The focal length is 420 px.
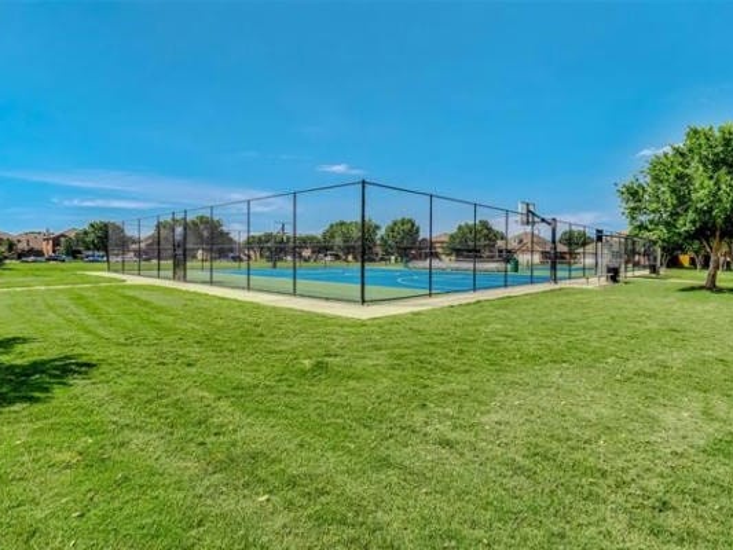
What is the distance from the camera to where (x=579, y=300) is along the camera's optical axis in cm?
1210

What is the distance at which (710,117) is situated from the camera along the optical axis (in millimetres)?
16536

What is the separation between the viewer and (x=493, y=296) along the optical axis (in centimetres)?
1292

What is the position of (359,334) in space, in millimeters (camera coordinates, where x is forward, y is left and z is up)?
(6792, 115, -960)

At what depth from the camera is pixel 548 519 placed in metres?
2.16

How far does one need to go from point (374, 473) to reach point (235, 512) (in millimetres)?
827

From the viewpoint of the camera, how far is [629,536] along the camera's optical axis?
2047 mm

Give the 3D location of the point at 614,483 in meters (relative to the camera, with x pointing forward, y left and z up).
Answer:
(2.52, -1.45, -1.22)

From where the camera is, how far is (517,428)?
130 inches

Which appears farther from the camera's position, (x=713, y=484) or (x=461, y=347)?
(x=461, y=347)

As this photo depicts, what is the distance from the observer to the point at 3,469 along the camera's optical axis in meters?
2.53

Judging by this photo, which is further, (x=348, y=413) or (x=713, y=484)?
(x=348, y=413)

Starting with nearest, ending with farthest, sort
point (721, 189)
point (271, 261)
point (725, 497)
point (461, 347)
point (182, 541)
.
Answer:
point (182, 541)
point (725, 497)
point (461, 347)
point (721, 189)
point (271, 261)

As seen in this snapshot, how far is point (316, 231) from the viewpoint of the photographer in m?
17.3

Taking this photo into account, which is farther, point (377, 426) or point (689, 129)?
point (689, 129)

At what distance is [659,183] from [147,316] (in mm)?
17243

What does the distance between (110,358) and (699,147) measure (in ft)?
59.8

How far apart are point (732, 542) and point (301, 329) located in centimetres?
589

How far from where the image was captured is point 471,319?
835 cm

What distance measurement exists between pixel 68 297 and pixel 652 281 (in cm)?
2434

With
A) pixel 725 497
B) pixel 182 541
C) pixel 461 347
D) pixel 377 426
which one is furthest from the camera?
pixel 461 347

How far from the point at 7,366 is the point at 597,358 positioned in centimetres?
702

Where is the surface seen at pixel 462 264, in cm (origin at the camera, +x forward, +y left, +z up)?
(2713, -611, 65)
